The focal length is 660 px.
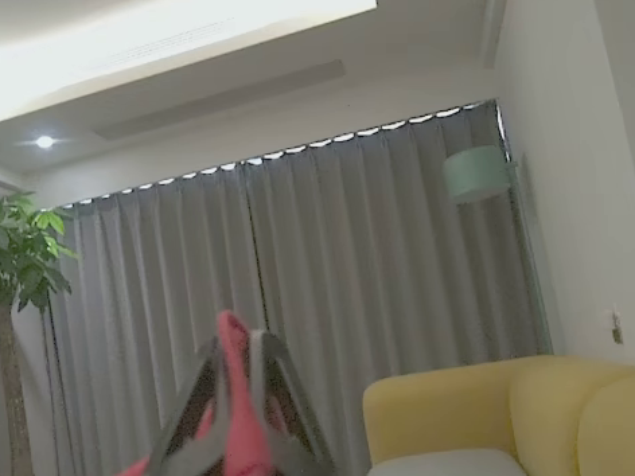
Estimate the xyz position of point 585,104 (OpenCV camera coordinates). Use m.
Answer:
(0.822, -0.408, 2.204)

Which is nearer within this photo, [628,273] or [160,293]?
[628,273]

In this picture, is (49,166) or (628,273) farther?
(49,166)

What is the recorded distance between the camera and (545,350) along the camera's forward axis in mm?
3676

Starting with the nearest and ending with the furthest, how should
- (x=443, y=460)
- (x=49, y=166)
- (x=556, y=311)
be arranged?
1. (x=443, y=460)
2. (x=556, y=311)
3. (x=49, y=166)

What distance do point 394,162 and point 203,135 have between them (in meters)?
1.203

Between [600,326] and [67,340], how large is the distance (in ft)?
10.337

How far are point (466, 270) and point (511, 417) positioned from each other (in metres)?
1.308

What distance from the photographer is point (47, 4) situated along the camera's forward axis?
120.62 inches

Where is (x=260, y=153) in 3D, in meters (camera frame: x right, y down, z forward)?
(-0.359, -0.513, 4.130)

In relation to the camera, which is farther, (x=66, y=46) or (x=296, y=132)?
(x=296, y=132)

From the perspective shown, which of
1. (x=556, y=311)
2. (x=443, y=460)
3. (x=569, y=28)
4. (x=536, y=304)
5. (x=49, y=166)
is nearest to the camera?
(x=569, y=28)

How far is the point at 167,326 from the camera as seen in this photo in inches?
159.81

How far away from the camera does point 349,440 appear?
12.210 ft

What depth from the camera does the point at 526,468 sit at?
7.630ft

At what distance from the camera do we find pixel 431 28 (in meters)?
3.617

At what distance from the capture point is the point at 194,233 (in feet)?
13.582

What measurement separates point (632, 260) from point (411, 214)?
1.978 m

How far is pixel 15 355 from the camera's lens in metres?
3.559

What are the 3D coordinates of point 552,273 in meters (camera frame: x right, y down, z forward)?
(1.092, 0.176, 3.257)

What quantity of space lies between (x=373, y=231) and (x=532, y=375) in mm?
1717

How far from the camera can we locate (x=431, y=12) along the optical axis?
347.7 centimetres

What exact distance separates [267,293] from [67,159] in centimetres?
166.8
